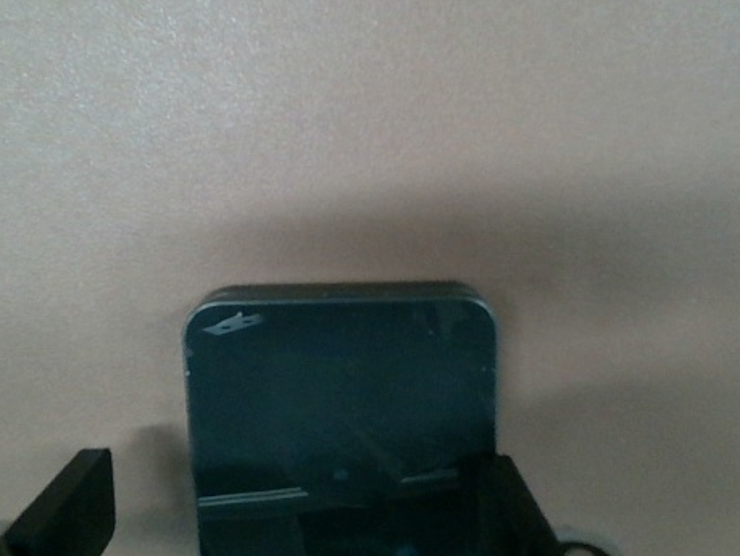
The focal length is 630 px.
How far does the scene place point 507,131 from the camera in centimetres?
15.1

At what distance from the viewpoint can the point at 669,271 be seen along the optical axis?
15.9 cm

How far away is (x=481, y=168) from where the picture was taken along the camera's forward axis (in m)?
0.153

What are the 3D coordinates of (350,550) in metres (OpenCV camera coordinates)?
(-0.005, 0.065, 0.152)

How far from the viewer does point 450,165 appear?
152mm

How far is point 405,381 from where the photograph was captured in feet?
0.476

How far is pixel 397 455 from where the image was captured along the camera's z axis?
0.149 m

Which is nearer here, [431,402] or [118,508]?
[431,402]

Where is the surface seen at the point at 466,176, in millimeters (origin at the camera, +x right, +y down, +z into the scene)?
(24, -25, 153)

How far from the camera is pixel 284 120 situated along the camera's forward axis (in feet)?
0.489

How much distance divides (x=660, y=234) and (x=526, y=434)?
0.061m

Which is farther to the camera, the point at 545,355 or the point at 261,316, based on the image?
the point at 545,355

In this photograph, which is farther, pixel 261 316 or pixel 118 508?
pixel 118 508

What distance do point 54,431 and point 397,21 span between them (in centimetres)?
13.6

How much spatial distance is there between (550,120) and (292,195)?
65 millimetres

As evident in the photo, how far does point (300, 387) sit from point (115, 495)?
56 millimetres

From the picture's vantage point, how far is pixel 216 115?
0.487ft

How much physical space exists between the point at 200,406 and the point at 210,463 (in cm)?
1.4

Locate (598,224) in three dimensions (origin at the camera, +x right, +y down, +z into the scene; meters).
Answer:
(0.056, -0.013, 0.156)

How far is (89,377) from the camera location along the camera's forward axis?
0.524ft

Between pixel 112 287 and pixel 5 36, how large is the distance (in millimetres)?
67
